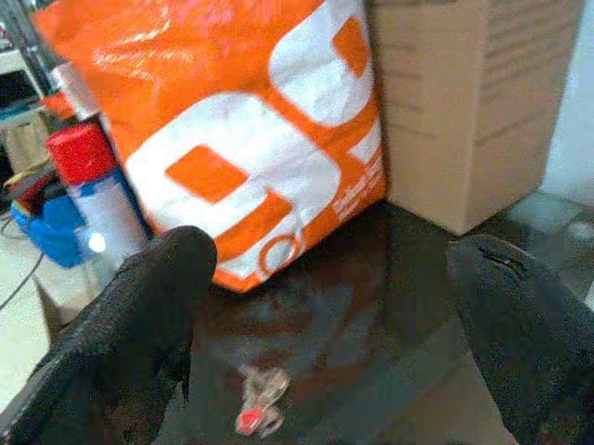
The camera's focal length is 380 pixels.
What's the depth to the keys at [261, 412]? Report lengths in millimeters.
It's 322 mm away.
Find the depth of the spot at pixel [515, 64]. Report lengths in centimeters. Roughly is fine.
About 36 cm.
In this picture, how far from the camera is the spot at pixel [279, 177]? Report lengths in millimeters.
It's about 392 mm away.
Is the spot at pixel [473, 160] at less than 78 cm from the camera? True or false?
True
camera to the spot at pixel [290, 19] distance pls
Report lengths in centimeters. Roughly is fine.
It's 33 cm away.
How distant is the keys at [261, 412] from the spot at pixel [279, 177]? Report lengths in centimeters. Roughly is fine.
Close to 22 cm.
